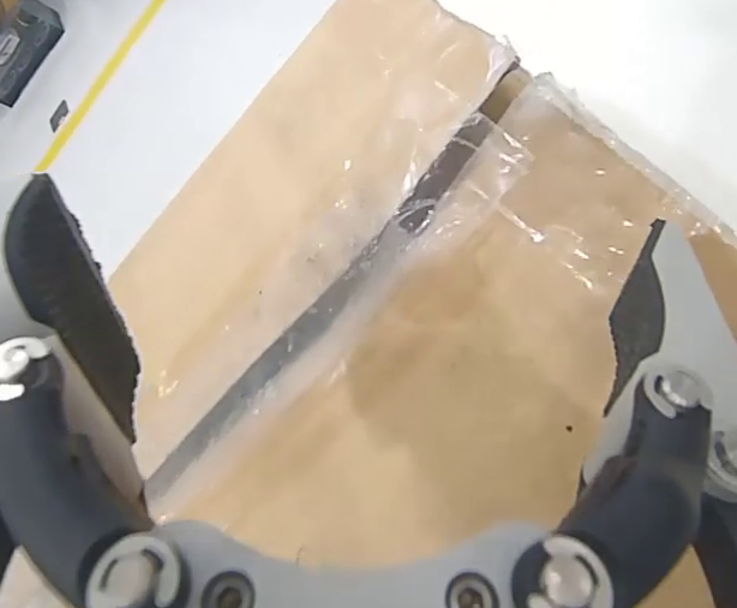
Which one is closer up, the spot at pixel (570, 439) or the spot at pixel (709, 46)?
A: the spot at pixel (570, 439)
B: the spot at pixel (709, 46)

A

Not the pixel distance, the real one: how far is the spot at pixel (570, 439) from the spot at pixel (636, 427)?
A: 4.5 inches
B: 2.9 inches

B

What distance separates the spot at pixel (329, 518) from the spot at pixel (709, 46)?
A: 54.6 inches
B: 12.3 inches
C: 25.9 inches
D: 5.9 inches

B

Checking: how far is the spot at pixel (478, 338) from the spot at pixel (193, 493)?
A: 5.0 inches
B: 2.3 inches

A

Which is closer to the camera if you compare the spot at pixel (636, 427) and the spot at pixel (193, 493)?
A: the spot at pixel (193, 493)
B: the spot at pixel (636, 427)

B

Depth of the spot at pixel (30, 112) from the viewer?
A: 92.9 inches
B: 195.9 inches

A

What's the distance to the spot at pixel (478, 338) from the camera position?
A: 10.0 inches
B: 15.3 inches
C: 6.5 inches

C

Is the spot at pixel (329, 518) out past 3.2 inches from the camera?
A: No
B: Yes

B

